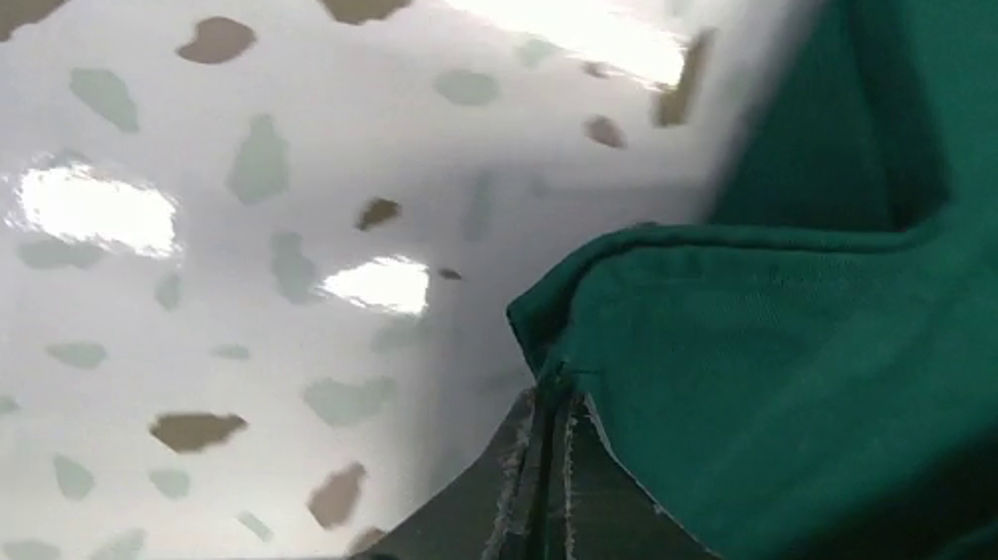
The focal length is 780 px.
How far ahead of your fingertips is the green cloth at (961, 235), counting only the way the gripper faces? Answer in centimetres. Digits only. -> 8.5
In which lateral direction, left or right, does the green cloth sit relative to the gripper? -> right
